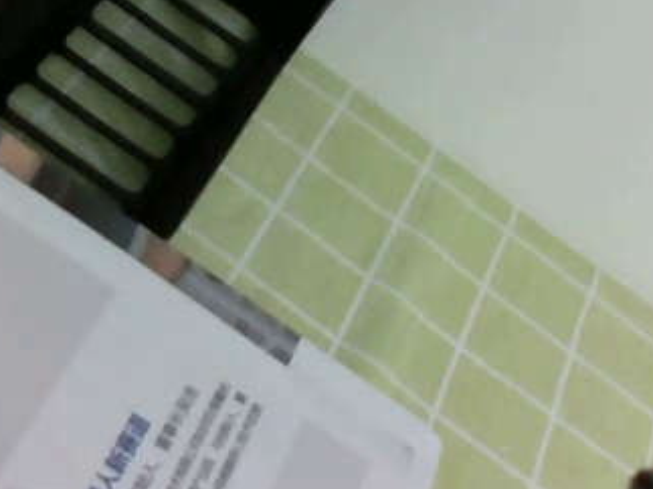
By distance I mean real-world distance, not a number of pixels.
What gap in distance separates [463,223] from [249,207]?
0.353 ft

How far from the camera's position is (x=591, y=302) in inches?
21.63

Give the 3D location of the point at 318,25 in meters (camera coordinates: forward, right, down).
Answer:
(0.532, -0.003, -0.096)

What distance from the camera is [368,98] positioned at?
21.53 inches

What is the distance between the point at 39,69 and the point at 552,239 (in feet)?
0.792

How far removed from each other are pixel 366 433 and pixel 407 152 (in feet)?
0.929

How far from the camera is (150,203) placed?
458mm

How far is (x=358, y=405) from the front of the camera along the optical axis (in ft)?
0.949

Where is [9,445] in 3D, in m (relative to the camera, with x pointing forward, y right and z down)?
(0.226, -0.059, 0.038)

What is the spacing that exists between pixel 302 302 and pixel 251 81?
0.102 metres

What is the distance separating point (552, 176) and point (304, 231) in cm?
12.5

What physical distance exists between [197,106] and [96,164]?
6.2 cm

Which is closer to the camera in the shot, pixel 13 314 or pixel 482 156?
pixel 13 314

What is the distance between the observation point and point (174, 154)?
0.476 m

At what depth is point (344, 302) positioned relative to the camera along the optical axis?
47.2cm

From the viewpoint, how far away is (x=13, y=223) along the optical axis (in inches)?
9.89

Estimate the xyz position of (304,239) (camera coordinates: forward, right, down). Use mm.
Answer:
(480, -9, -2)

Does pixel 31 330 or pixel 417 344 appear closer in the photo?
pixel 31 330

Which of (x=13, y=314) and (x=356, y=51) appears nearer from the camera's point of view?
(x=13, y=314)

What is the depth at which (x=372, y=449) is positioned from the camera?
0.884 ft

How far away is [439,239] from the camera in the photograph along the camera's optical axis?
0.520 metres
